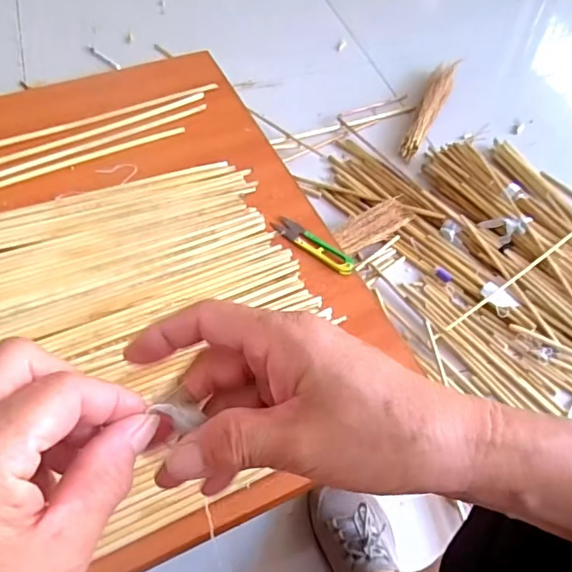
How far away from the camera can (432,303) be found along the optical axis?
0.91 meters

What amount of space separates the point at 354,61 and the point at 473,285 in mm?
680

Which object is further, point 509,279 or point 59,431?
point 509,279

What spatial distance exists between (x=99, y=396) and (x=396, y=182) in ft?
3.01

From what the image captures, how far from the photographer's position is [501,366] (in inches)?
33.66

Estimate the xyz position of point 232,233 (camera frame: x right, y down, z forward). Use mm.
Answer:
(-66, -65, 660)

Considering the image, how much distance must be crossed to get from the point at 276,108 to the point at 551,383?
78.0 cm

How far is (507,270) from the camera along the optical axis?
0.93m

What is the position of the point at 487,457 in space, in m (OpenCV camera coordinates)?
(0.077, 0.066, 0.205)

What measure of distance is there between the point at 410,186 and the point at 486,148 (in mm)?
233

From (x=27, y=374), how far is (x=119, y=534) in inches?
12.62

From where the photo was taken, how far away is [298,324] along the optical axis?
22.2 centimetres

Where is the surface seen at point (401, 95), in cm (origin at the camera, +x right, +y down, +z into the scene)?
(26.3, -43.6, 121.6)

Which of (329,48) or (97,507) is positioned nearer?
(97,507)

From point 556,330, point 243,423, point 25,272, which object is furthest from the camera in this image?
point 556,330

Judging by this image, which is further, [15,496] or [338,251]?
[338,251]

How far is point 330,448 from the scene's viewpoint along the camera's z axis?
20.4 cm

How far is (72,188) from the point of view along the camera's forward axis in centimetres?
70.1

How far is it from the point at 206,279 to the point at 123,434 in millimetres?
412

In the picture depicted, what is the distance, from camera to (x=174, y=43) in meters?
1.32

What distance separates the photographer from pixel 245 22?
1.40m

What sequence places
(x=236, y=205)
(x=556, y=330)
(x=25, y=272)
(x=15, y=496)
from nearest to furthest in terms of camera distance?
(x=15, y=496) → (x=25, y=272) → (x=236, y=205) → (x=556, y=330)

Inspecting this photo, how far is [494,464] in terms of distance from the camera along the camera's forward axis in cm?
20.5
